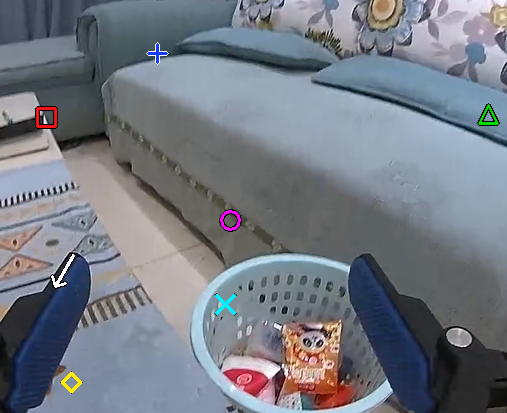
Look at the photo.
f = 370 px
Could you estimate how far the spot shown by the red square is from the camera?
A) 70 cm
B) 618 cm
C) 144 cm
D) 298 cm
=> C
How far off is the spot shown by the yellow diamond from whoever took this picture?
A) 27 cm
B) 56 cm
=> A
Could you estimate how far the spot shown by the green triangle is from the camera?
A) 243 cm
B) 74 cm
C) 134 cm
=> B
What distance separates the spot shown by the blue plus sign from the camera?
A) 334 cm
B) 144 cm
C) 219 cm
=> B
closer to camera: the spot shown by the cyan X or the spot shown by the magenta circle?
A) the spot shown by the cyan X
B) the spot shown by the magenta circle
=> A
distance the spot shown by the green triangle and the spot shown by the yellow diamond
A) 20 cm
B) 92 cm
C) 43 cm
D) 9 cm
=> B
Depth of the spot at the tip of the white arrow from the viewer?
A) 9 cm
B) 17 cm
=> A
